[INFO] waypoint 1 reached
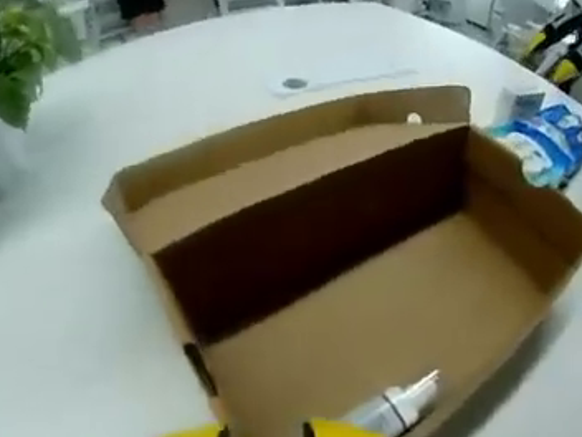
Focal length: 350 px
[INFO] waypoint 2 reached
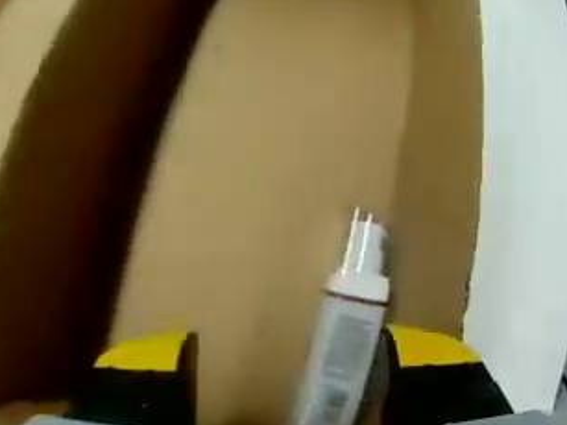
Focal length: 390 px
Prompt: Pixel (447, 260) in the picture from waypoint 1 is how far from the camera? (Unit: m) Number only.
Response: 0.284

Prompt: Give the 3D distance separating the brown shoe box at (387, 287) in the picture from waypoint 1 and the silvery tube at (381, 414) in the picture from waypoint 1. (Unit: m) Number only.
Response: 0.112

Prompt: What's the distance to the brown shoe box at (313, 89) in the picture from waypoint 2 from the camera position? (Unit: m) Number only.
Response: 0.205

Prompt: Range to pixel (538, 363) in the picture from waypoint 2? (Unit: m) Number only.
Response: 0.187

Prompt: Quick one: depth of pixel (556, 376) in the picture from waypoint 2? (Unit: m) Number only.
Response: 0.186

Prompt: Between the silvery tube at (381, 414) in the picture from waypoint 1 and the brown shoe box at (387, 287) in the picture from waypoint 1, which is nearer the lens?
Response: silvery tube

